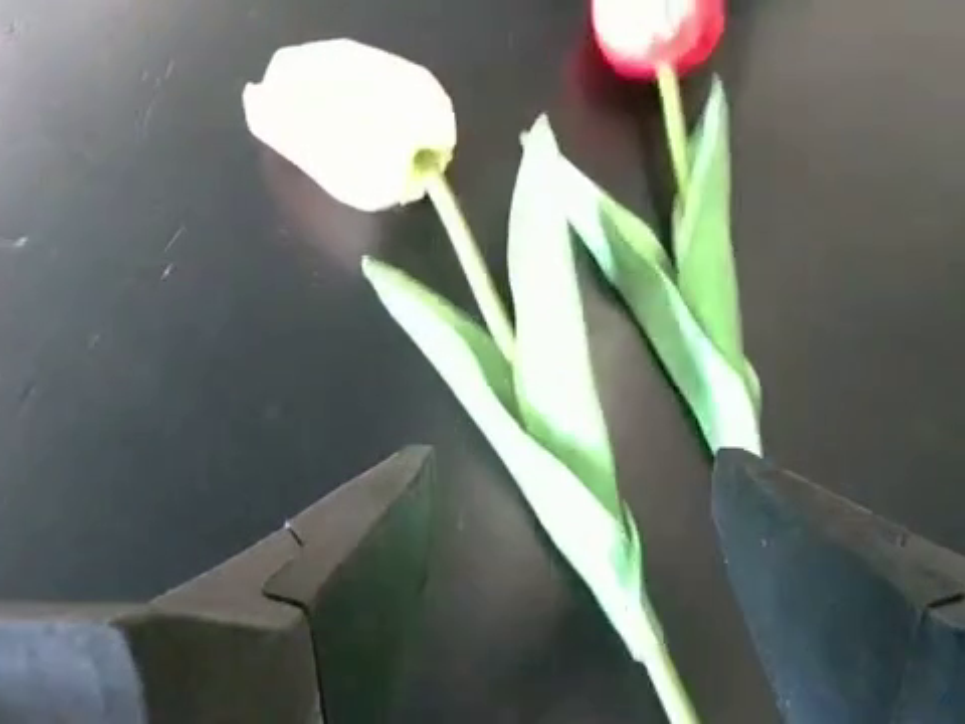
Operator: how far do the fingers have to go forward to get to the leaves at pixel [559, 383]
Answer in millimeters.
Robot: 31 millimeters
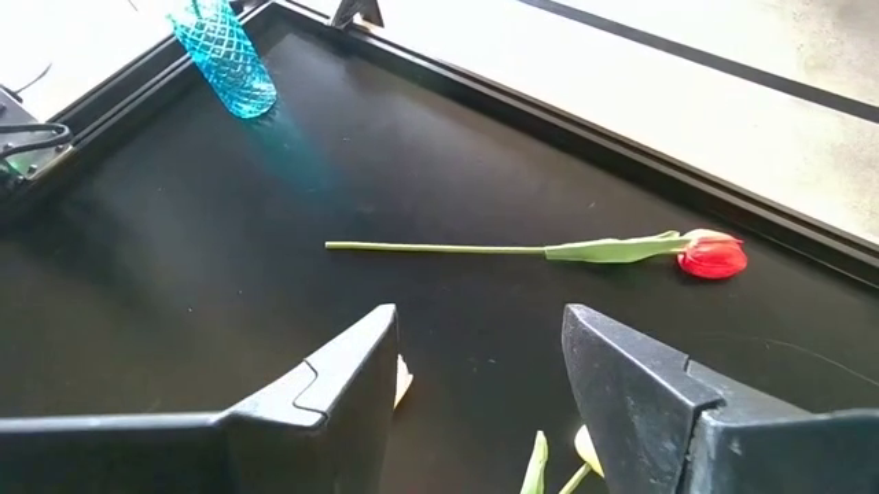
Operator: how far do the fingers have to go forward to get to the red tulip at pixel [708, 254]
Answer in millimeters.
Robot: 213 millimeters
